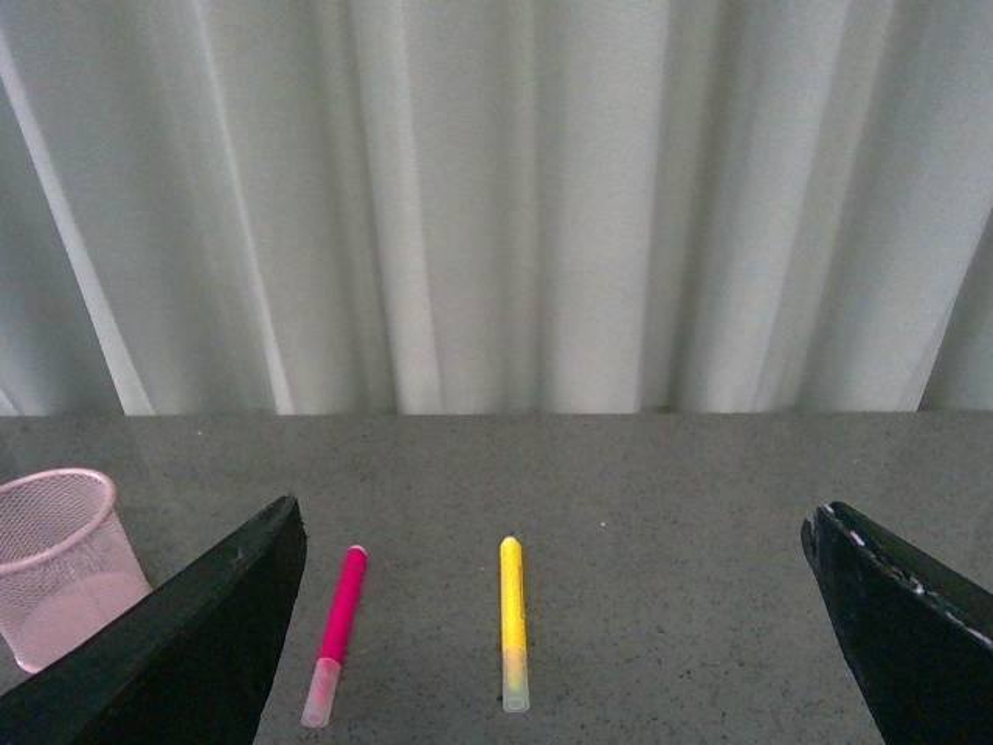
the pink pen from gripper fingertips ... 36 centimeters
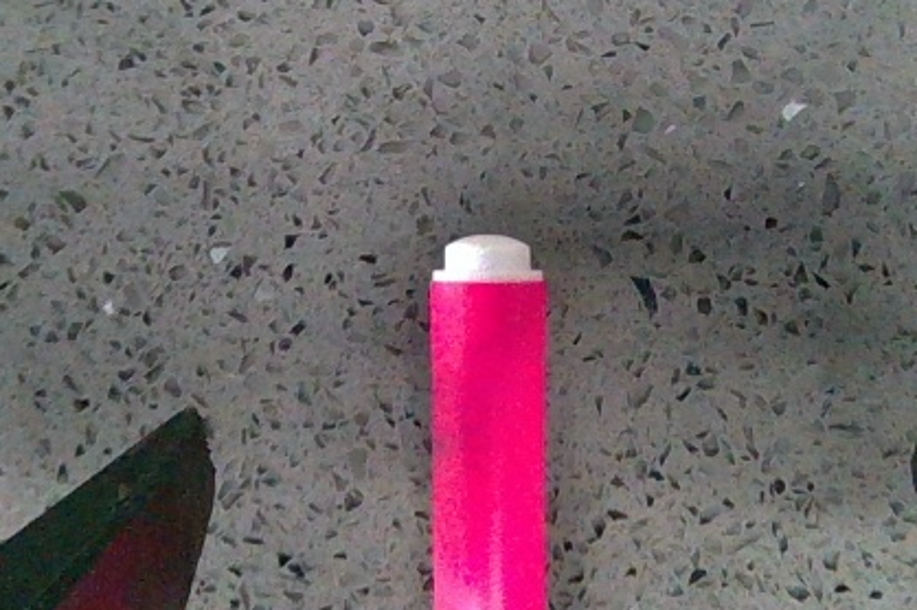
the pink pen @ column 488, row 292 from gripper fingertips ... 2 centimeters
